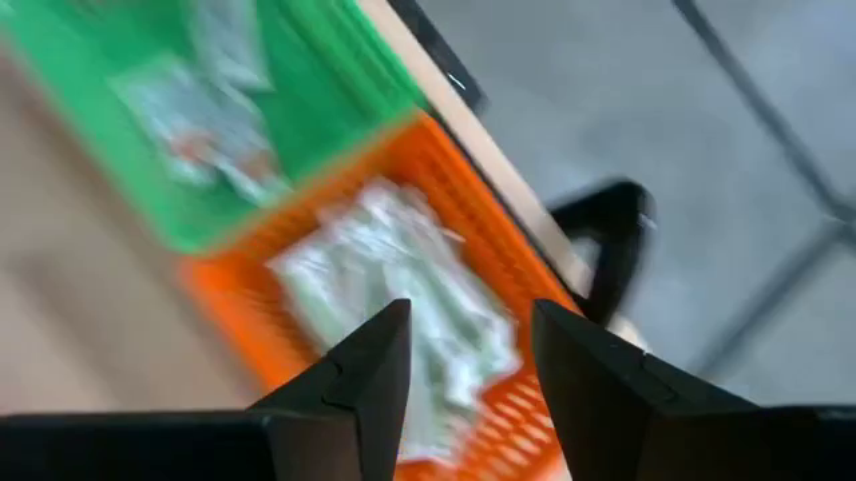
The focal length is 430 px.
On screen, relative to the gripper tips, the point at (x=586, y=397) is lower.
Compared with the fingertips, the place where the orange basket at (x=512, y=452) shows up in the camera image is lower.
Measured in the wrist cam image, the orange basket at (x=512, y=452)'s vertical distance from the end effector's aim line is 9.5 cm down.
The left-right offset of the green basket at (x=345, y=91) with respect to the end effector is 5.7 cm to the left.
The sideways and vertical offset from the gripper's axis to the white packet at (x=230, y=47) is 11.3 cm to the left and 7.1 cm up.
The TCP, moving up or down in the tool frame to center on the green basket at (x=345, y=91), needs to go 5.0 cm up.
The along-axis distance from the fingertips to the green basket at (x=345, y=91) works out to 13.8 cm.
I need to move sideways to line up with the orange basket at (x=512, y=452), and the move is 2.2 cm to the right.
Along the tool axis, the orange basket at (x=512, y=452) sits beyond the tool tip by 4.6 cm.
